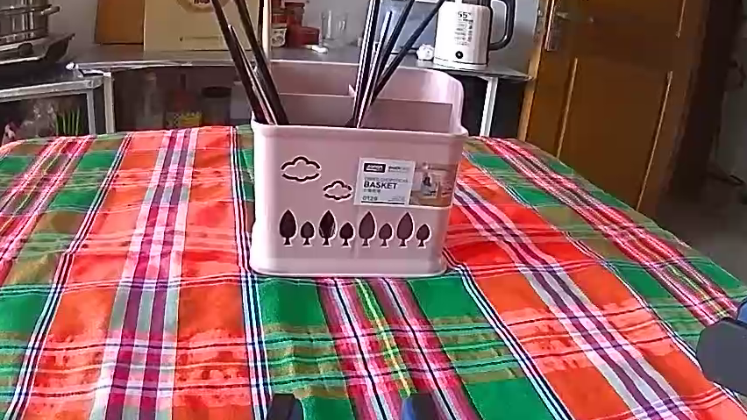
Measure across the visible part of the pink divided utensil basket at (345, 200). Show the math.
Real size ≈ 13.8 cm
Edges: (254, 166), (455, 176)
Size in pixels = √((455 − 254)² + (176 − 166)²) = 201 px
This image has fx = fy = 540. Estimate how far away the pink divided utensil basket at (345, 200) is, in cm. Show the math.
Distance from the camera = focal length × real size / size in pixels = 540 × 13.8 / 201 = 37.1 cm
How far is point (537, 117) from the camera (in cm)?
147.5
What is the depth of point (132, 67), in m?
1.116
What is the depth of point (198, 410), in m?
0.260
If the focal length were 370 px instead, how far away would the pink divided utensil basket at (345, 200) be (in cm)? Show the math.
Distance from the camera = focal length × real size / size in pixels = 370 × 13.8 / 201 = 25.4 cm
